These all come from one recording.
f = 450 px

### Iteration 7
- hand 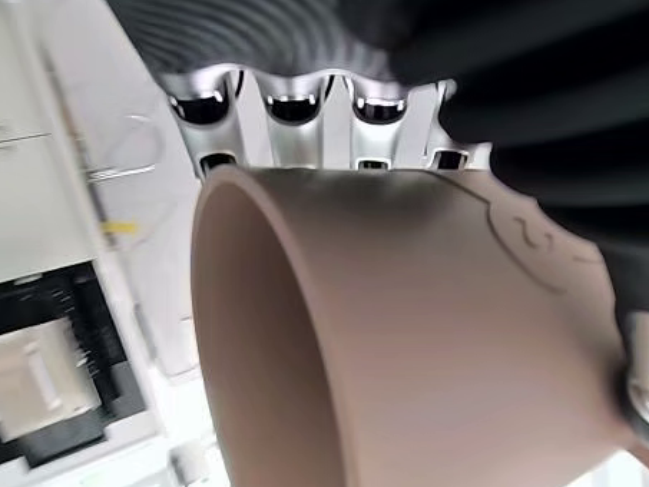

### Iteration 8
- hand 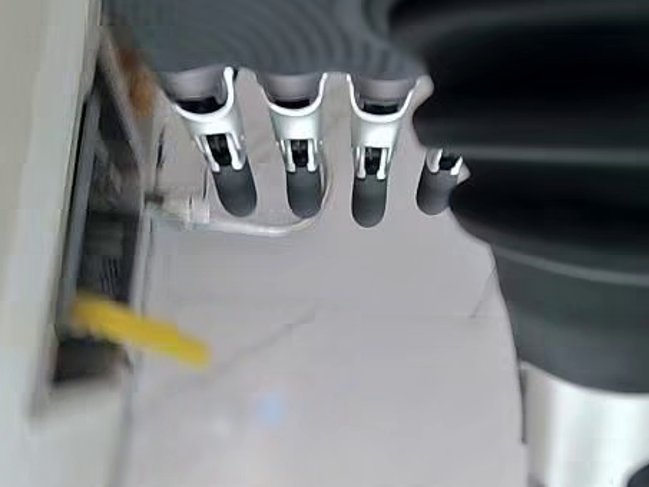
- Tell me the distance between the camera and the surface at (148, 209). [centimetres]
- 74.7 cm.
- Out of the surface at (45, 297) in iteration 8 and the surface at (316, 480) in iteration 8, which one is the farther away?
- The surface at (316, 480) in iteration 8.
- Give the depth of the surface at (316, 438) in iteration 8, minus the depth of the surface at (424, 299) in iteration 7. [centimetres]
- 76.2 cm.
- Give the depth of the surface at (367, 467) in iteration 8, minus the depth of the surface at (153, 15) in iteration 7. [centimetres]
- 77.4 cm.
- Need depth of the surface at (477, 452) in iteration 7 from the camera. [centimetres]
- 7.0 cm.
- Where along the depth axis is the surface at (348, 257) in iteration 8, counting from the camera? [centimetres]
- 93.7 cm.
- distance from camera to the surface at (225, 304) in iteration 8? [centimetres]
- 85.6 cm.
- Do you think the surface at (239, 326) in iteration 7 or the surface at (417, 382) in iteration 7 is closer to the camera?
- The surface at (417, 382) in iteration 7.
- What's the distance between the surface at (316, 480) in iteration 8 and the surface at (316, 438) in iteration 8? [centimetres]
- 8.1 cm.
